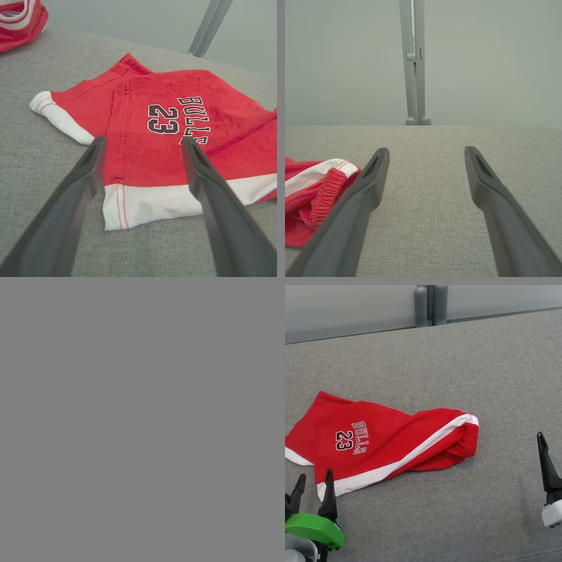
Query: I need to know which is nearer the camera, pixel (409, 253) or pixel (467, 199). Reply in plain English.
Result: Of the two, pixel (409, 253) and pixel (467, 199), the one nearest the camera is pixel (409, 253).
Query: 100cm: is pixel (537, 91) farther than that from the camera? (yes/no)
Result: no
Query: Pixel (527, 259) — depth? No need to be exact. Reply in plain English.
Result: The distance between the camera and pixel (527, 259) comes out to 6cm.
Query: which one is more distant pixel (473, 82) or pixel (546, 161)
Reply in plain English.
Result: Measured from the camera, the farther of pixel (473, 82) and pixel (546, 161) is pixel (473, 82).
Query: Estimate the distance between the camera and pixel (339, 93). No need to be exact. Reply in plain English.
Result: The distance between the lens and pixel (339, 93) is 70cm.
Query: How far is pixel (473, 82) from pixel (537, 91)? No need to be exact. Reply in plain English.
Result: The straight-line distance between pixel (473, 82) and pixel (537, 91) is 23cm.
